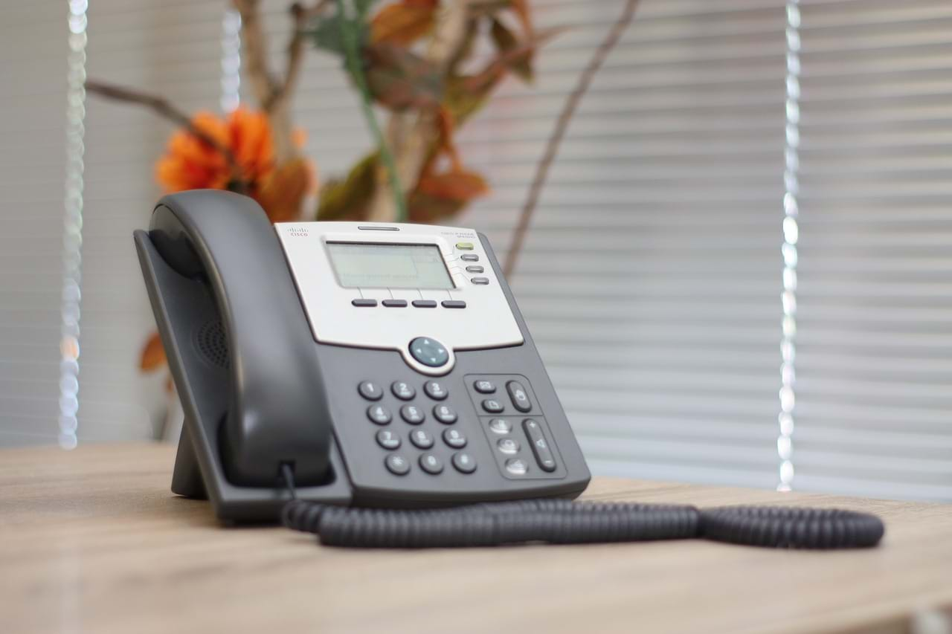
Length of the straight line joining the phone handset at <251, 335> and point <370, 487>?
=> Somewhere around 9.2 cm.
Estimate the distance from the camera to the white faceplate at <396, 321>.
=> Somewhere near 83.5 cm.
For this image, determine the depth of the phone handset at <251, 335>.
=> It's about 76.5 cm away.
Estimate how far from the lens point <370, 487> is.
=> Somewhere near 75.8 cm.
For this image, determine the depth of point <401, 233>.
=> 89.0 cm or so.
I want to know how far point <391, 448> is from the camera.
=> It's about 77.6 cm away.
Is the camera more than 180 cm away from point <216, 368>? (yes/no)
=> no
